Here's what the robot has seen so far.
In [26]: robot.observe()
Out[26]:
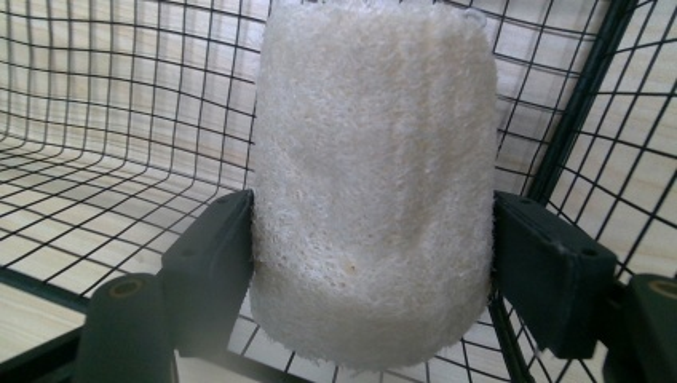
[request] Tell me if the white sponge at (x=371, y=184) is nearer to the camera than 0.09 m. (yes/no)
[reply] yes
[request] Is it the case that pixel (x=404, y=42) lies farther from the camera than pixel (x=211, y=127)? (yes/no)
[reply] no
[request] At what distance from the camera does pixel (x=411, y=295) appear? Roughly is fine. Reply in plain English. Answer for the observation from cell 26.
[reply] Somewhere near 0.07 m.
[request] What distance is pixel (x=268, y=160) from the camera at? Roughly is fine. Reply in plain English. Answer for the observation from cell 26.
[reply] Maybe 0.08 m.
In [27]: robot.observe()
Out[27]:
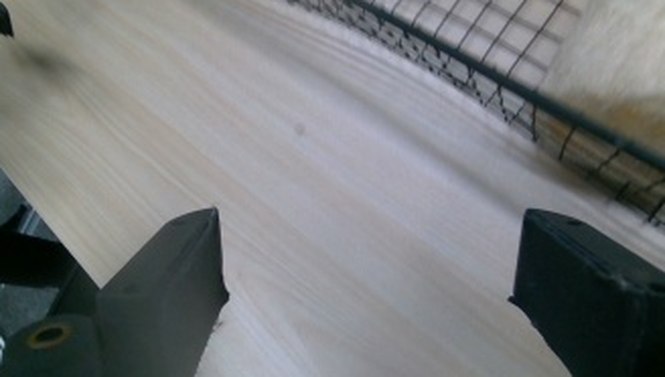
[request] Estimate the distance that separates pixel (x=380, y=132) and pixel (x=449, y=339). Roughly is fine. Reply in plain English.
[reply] My estimate is 0.10 m.
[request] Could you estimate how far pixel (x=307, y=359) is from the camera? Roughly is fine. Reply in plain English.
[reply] Approximately 0.21 m.
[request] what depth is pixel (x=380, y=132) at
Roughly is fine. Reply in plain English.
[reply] Pixel (x=380, y=132) sits about 0.21 m away.
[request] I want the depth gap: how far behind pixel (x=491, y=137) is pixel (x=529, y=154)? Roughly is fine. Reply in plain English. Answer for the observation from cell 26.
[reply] By about 0.06 m.
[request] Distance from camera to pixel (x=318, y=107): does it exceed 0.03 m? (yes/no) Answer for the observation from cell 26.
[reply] yes
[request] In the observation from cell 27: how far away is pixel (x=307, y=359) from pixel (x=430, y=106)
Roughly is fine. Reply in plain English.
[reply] Somewhere around 0.13 m.
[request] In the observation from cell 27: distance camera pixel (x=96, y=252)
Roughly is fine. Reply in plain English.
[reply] Roughly 0.27 m from the viewpoint.
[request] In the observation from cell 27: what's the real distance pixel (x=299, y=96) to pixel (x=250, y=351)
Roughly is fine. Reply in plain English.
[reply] That's roughly 0.14 m.
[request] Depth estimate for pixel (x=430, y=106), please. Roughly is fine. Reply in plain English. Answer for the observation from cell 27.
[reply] Depth: 0.21 m.
